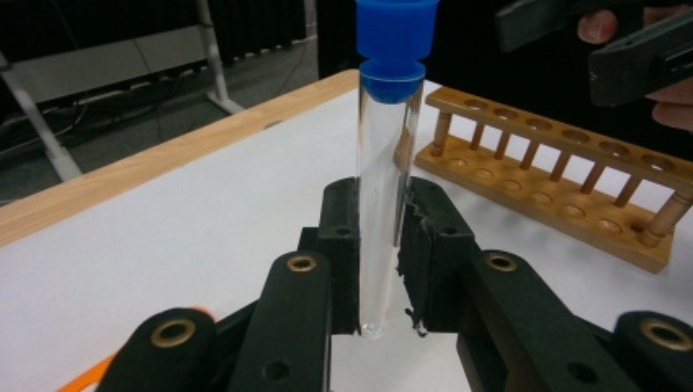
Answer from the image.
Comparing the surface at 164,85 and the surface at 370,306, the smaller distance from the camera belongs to the surface at 370,306.
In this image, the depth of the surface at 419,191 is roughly 4 inches.
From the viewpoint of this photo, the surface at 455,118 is 20 inches away.
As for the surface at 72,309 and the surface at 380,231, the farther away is the surface at 72,309.
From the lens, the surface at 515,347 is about 2 inches away.
